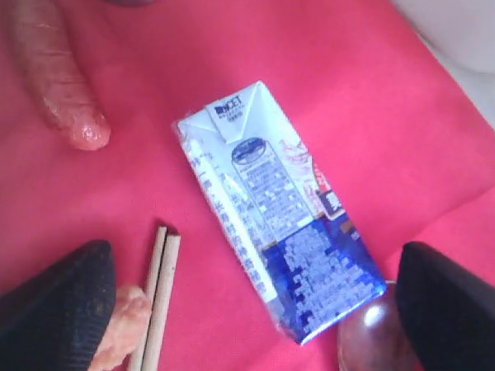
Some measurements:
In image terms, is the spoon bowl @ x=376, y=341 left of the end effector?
nope
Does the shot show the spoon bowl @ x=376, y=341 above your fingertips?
nope
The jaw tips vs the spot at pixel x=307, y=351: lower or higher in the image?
higher
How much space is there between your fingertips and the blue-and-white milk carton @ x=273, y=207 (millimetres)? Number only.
47
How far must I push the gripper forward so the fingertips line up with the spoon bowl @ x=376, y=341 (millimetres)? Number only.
49
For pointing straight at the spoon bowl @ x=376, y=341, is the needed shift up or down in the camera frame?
down
